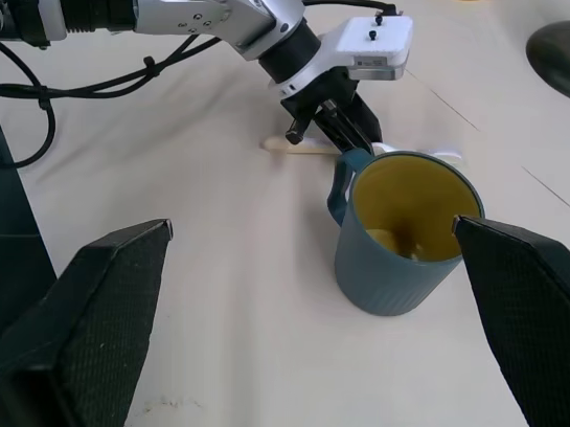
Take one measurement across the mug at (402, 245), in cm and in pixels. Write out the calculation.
Physical size: about 11.2 cm
Endpoints: (399, 314), (408, 152)
Size in pixels = sqrt((408 - 399)^2 + (314 - 152)^2) = 162 px
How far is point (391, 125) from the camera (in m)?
0.421
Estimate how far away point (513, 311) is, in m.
0.078
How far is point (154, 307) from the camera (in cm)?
9.4
